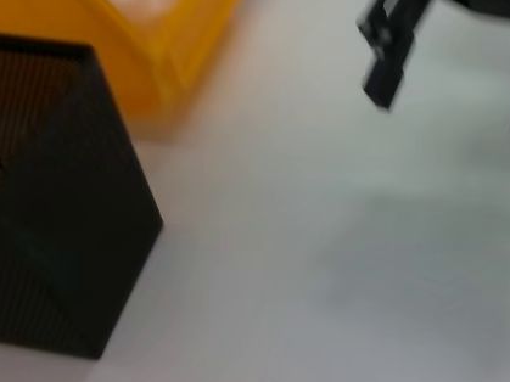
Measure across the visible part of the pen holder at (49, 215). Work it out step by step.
Physical size ≈ 12.4 cm
Edge pixels: (69, 43), (69, 354)
Size in the image = 354 - 43 = 311 px
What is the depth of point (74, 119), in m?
0.258
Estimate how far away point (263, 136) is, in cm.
38.7
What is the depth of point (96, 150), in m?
0.277
